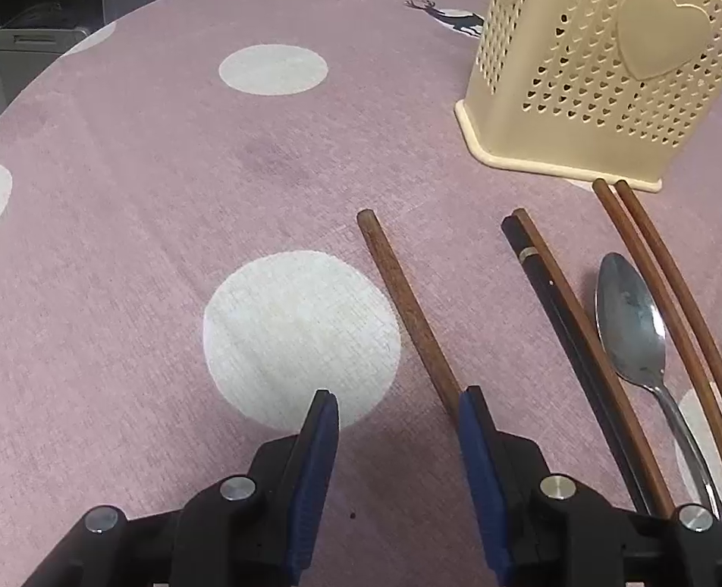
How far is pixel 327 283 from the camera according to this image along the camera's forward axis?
17.2cm

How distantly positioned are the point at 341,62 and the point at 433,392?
224mm

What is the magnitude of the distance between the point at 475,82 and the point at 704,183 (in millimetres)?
193

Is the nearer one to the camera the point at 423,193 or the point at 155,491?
the point at 155,491

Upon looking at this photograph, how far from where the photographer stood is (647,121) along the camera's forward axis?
0.20 metres

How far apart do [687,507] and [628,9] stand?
19.2 cm

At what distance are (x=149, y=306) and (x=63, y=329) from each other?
36mm

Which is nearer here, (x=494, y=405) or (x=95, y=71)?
(x=494, y=405)

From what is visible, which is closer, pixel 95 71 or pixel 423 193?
pixel 423 193

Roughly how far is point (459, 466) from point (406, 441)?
18mm

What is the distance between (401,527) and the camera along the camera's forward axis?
0.405ft

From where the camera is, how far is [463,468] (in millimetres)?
136

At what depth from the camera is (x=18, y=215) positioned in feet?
0.56

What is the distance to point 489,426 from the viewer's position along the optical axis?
9.9cm

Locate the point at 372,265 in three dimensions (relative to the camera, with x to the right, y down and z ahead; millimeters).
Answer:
(5, -11, 180)

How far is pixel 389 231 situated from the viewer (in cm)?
19.1

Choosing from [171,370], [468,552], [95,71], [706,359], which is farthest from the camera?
[95,71]

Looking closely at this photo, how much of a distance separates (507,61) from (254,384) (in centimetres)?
17.5

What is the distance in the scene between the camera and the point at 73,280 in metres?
0.16

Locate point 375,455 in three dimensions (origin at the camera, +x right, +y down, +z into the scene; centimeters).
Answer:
(0.4, 4.9, 13.6)

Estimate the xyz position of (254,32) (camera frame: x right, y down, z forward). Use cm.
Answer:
(-8.0, -18.7, 29.2)

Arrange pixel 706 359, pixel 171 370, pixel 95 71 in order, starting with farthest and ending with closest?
pixel 95 71 > pixel 706 359 > pixel 171 370

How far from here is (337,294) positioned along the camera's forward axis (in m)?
0.17
